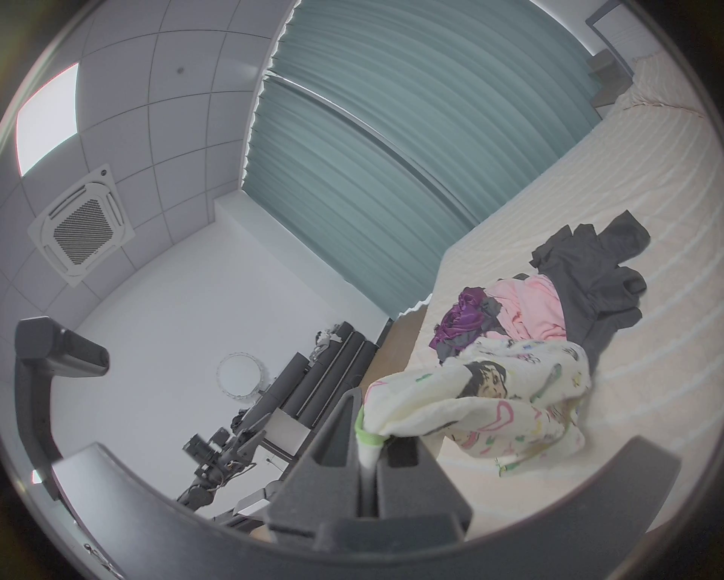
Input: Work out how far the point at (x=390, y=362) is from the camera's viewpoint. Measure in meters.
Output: 1.86 m
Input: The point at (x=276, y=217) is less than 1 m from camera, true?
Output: nope
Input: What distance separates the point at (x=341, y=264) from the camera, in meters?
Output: 2.44 m
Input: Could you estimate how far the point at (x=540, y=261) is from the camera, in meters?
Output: 0.41 m
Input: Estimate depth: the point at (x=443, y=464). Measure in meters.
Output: 0.32 m
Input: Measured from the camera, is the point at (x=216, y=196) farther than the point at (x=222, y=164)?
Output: yep
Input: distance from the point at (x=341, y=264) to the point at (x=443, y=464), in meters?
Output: 2.27 m
